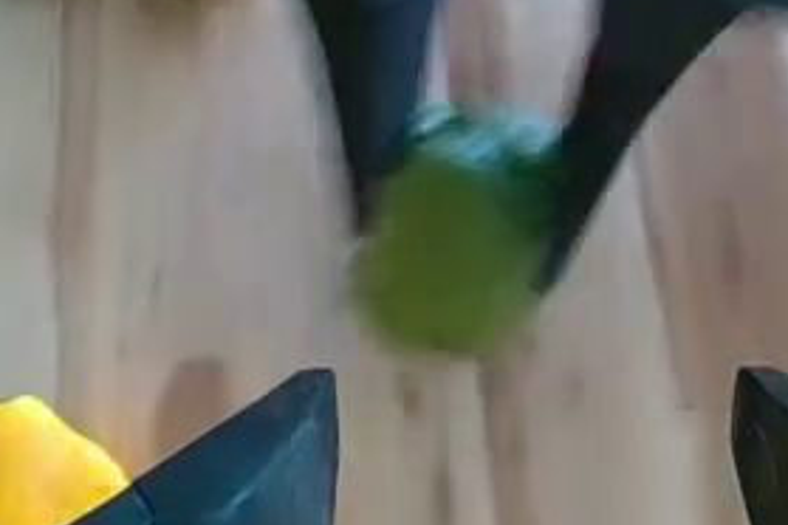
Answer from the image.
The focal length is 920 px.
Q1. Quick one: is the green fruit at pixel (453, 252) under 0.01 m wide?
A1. No

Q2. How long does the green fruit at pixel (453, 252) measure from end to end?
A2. Approx. 4.5 cm

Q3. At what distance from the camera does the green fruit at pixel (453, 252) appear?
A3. Approx. 16.7 cm

